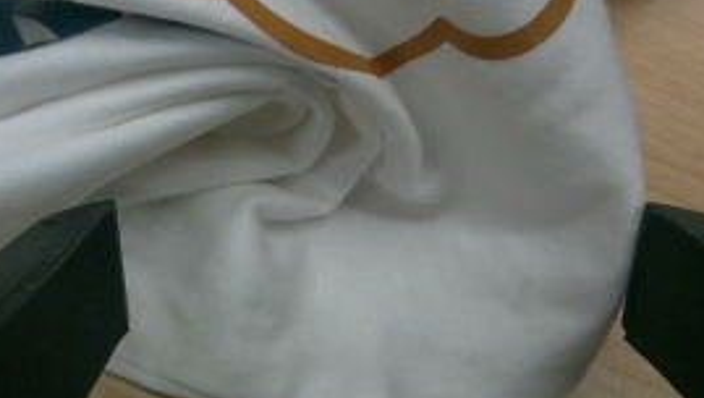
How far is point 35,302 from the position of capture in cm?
6.3

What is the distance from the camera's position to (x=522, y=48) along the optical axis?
9.1 centimetres

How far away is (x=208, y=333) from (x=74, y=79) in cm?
5.1

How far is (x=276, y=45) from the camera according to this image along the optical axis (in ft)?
0.290

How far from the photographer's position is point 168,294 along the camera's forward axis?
0.310 ft

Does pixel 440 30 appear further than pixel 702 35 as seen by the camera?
No

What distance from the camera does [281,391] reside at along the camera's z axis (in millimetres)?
105

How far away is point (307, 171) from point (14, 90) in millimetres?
55

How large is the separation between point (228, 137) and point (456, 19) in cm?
4.2

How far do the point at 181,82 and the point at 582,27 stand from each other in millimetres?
65

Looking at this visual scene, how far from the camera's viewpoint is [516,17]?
90mm

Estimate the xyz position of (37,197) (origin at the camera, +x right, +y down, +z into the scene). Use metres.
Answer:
(-0.044, 0.000, 0.077)

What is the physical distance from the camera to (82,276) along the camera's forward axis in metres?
0.073

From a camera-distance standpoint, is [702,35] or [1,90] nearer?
[1,90]

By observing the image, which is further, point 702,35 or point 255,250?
point 702,35

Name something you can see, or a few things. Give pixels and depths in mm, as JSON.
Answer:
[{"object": "fabric", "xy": [359, 268], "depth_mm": 116}]

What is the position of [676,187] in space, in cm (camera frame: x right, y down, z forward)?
(7.8, -0.3, 14.0)

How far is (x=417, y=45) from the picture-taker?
97 millimetres
